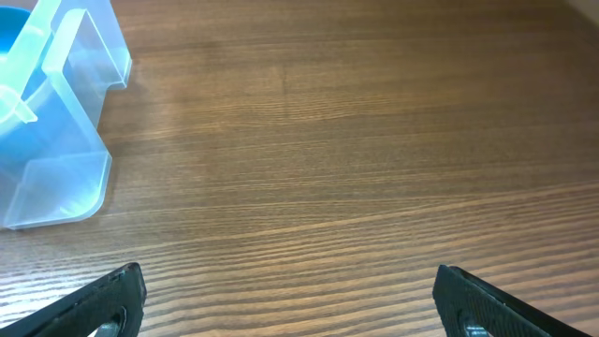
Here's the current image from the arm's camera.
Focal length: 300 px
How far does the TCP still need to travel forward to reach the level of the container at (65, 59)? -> It's 176 mm.
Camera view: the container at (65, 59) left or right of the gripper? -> Pretty sure it's left.
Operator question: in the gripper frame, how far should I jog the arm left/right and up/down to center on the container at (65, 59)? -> It's 182 mm to the left and 51 mm up.
